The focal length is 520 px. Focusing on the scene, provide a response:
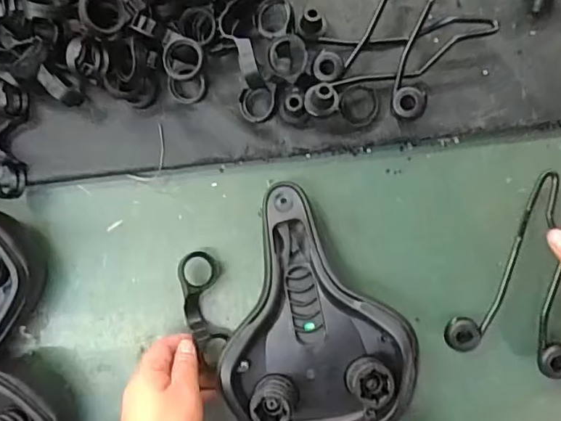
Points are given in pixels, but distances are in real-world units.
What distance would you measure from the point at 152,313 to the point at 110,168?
0.17m

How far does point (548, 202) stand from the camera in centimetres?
52.6

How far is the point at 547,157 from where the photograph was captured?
0.54 meters

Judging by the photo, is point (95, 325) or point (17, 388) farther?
point (95, 325)

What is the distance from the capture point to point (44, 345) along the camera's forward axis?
1.909 feet

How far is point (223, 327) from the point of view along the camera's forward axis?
561 mm

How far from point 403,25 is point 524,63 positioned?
0.13 metres

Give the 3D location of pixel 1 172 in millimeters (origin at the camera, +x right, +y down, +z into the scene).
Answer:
(-295, -40, 556)

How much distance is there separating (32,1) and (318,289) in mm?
381

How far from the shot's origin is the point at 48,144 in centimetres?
58.3

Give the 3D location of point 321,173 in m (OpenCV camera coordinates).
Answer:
(0.044, -0.039, 0.559)

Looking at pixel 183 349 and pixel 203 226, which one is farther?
pixel 203 226

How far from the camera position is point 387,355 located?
1.627ft

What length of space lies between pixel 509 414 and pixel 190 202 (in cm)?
40.1

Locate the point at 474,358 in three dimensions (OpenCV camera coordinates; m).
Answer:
(0.200, 0.153, 0.539)

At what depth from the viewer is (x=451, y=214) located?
0.56 meters

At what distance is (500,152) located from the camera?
0.54 m

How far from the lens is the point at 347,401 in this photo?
50.7 centimetres

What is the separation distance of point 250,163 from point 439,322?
0.859 feet

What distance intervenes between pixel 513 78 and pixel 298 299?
312 millimetres
